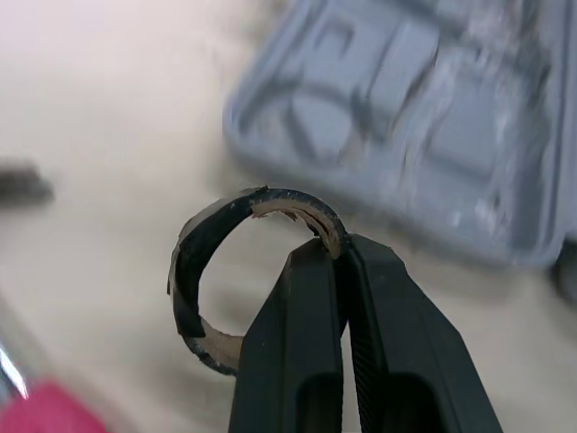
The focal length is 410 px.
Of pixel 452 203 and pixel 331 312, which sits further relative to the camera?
pixel 452 203

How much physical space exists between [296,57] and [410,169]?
0.060 meters

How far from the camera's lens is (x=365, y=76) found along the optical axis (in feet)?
0.518

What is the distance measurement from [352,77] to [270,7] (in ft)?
0.198

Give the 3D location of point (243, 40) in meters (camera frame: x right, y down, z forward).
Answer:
(-0.020, -0.076, 0.177)

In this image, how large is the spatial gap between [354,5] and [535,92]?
8.6cm

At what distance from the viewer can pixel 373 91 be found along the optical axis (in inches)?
6.07

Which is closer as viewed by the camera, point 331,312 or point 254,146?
point 331,312

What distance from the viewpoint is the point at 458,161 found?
5.73 inches

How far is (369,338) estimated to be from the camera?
2.56 inches

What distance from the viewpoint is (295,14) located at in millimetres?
167

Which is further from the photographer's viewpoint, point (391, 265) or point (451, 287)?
point (451, 287)

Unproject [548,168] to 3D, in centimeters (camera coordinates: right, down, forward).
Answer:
(9.7, -1.8, 14.7)

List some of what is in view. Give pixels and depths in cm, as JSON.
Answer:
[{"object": "black tape roll", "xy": [196, 269], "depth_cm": 8.6}]

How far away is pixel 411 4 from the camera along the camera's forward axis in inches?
7.14

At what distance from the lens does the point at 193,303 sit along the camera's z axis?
0.092 metres

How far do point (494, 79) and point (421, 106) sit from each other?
4.1 cm

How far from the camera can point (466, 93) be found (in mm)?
161
